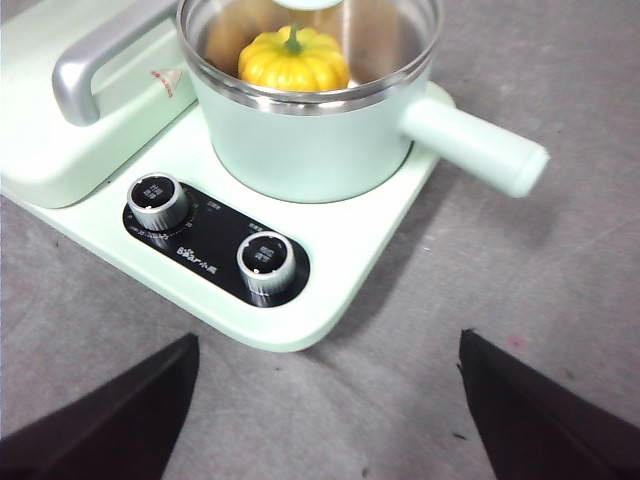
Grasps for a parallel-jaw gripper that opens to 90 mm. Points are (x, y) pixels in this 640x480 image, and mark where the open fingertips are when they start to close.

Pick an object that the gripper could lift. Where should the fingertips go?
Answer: [[150, 168], [180, 250]]

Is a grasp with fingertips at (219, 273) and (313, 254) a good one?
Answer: Yes

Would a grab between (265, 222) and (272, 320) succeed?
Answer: No

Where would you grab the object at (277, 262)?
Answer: [[212, 282], [322, 254]]

